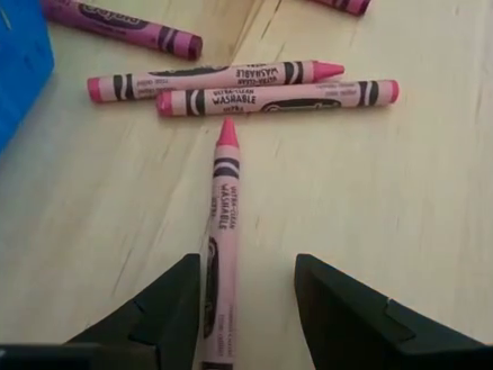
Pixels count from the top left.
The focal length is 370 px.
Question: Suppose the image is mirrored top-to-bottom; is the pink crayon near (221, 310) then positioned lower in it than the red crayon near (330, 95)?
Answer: no

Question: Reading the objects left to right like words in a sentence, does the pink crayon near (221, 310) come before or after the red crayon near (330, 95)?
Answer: before

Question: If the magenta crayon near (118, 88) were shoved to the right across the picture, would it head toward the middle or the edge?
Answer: the middle

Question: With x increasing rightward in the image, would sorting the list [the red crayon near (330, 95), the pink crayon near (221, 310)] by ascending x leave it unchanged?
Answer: no

